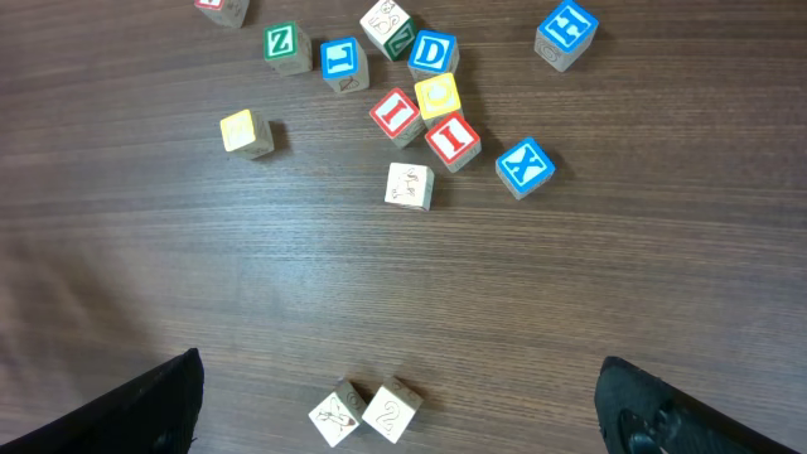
Question: If this photo were rotated 90 degrees clockwise, would the airplane cube at (346, 69) end up below or above the blue-lettered cube at (564, 37)?
Answer: Above.

Question: If the picture were gradually cropped from its left side, which of the blue-lettered cube at (564, 37) or the airplane cube at (346, 69) would survive longer?
Answer: The blue-lettered cube.

Question: To slide the blue-faced cube at (525, 168) toward the centre of the photo, which side of it should I push, right or left?
Answer: Right.

Question: If every pixel's y were replaced by height minus y, which side would the blue-faced cube at (525, 168) land on, right or left?
Answer: Right.

